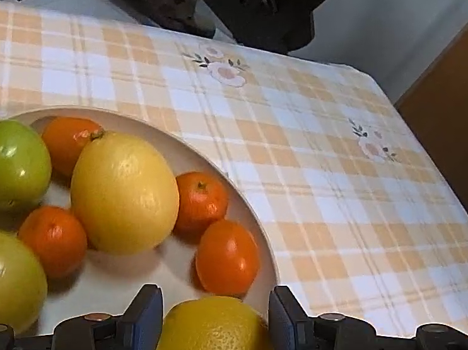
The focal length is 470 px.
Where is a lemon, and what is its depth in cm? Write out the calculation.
Position in the image: (122, 189)
Endpoints: (93, 140), (154, 246)
Size in pixels = √((154 − 93)² + (246 − 140)²) = 122 px
Physical size ≈ 6.1 cm
Depth = focal length × physical size ÷ size in pixels = 470 × 6.1 ÷ 122 = 23.5 cm
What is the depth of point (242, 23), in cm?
118.6
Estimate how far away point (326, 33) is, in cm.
136.2
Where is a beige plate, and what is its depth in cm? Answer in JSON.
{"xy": [108, 281], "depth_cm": 24.2}
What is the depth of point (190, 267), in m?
0.270
